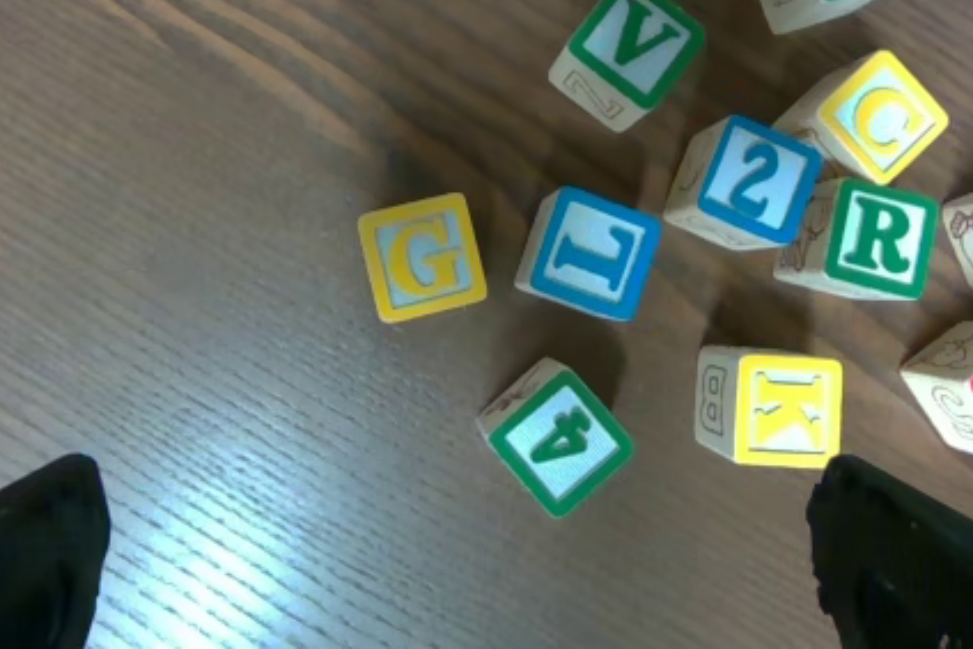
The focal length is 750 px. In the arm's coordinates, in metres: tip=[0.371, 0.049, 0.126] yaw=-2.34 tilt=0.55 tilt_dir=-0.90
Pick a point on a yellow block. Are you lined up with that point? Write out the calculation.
Yellow block: pixel (425, 267)
Where the gripper would land: (414, 386)
Gap right in the picture ~ 0.001 m
Gap up in the picture ~ 0.035 m
Picture right, in the arm's axes = (cos(yaw), sin(yaw)) = (cos(-2.34), sin(-2.34)) = (-0.696, -0.718)
Picture up, in the arm's axes = (-sin(yaw), cos(yaw)) = (0.718, -0.696)
Move = gap right * picture right + gap up * picture up = 0.001 * (-0.696, -0.718) + 0.035 * (0.718, -0.696) = (0.024, -0.025) m
Goal = tip + move = (0.371, 0.049) + (0.024, -0.025) = (0.395, 0.024) m
Distance to move = sqrt(0.024**2 + (-0.025)**2) = 0.035 m
Lined up (within 0.02 m)? 0.035 >= 0.02, so no
